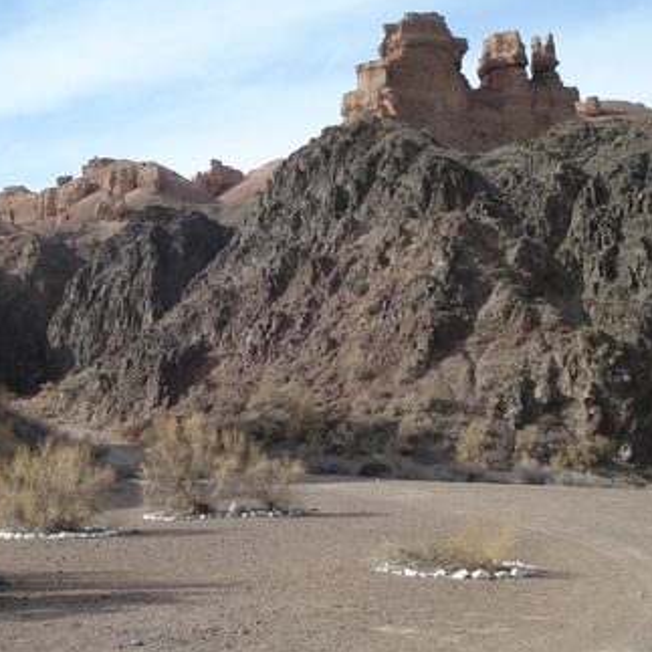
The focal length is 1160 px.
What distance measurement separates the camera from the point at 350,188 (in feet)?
224

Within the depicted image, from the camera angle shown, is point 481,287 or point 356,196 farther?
point 356,196

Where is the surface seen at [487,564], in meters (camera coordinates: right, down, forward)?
(2.10, 3.12, 15.43)

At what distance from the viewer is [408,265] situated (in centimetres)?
5761

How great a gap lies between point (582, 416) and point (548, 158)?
36.9 meters

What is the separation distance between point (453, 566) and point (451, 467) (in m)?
26.7

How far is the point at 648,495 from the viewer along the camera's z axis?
3098cm

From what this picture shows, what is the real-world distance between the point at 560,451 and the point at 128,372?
33.6 meters

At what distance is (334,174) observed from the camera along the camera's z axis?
233 ft

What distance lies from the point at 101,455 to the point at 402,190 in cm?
2610

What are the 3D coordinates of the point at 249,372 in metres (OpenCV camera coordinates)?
(-4.02, 2.43, 60.75)

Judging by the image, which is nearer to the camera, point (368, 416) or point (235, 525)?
point (235, 525)

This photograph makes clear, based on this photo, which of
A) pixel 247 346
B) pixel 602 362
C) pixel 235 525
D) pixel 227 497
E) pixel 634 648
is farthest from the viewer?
pixel 247 346

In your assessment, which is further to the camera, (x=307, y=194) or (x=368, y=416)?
(x=307, y=194)

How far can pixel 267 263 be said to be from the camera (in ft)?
225

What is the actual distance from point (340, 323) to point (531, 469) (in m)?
20.7

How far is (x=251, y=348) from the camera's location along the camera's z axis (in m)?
63.1

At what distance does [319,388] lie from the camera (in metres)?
54.0

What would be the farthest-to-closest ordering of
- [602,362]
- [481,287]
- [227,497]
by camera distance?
1. [481,287]
2. [602,362]
3. [227,497]

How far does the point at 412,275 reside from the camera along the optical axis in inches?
2187

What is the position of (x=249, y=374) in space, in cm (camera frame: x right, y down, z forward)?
(-400, 253, 6044)

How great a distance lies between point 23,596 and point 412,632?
5.02 meters

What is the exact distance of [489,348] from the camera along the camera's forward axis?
159 ft
